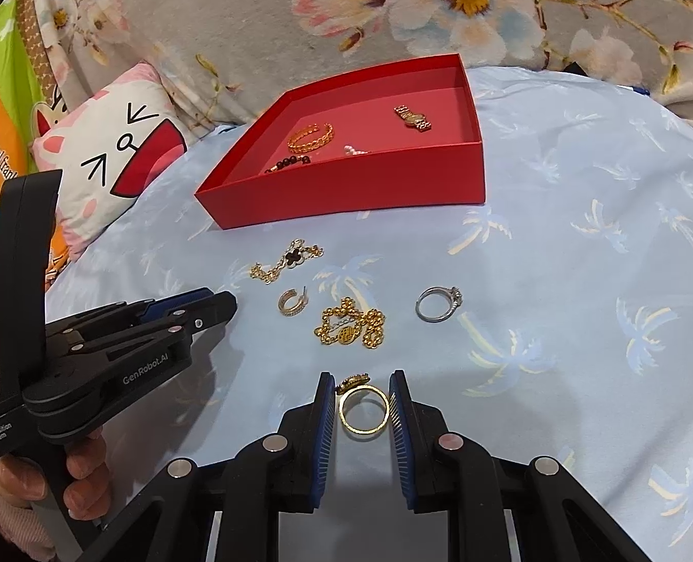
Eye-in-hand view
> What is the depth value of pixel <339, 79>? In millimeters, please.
about 362 millimeters
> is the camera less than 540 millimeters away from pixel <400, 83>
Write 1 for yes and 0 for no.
1
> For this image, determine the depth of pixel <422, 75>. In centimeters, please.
about 33.1 centimeters
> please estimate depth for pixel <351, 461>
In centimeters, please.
about 11.7 centimeters
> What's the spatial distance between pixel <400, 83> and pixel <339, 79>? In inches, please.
about 3.1 inches
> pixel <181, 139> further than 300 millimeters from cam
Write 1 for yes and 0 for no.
1
